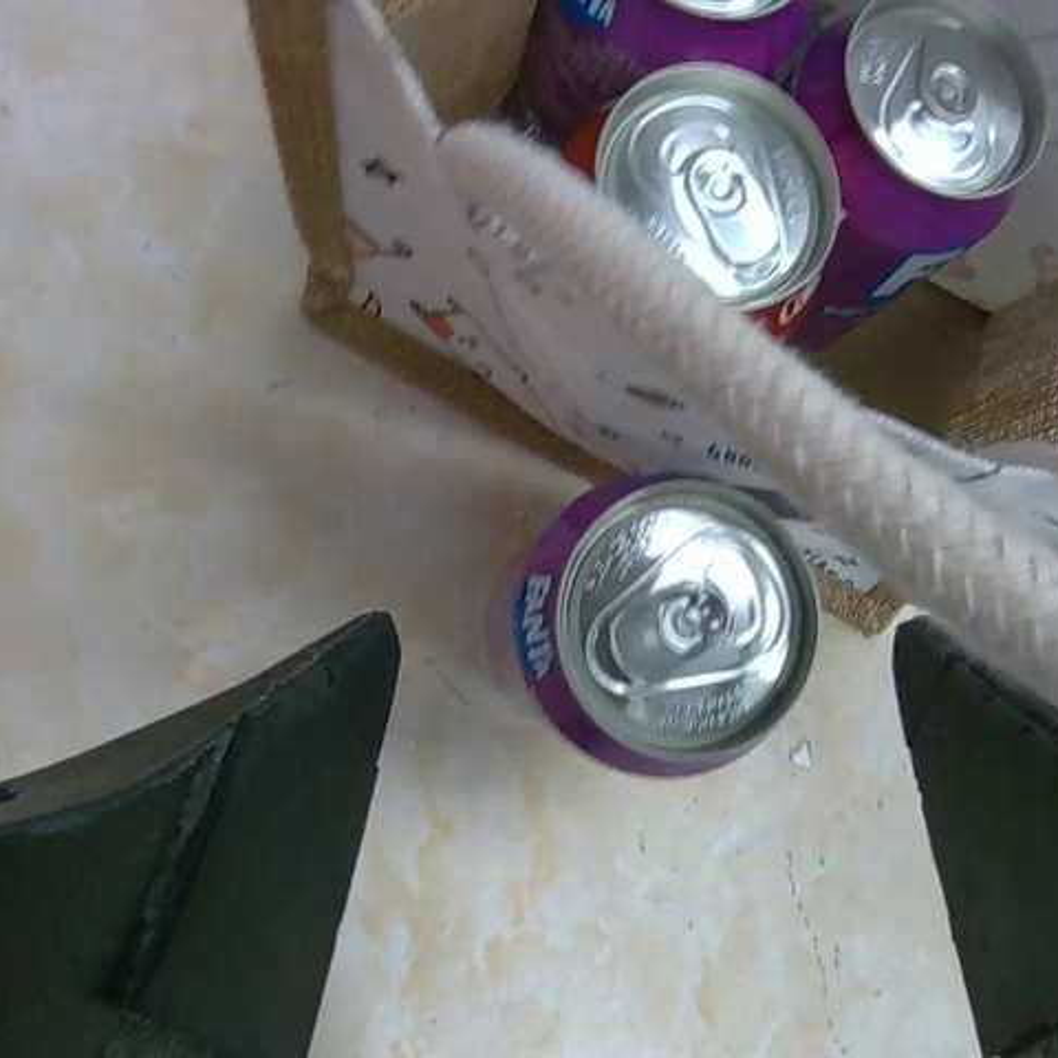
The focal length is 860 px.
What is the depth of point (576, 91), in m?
0.213
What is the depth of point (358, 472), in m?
0.265
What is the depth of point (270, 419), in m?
0.260
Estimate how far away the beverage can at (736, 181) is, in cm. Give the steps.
Real size ~ 5.3 cm
Opposite edges: (635, 89), (825, 261)
Apparent size = sqrt((825 - 635)**2 + (261 - 89)**2) = 256 px
Distance from the camera = focal length * real size / apparent size = 860 * 5.3 / 256 = 17.8 cm
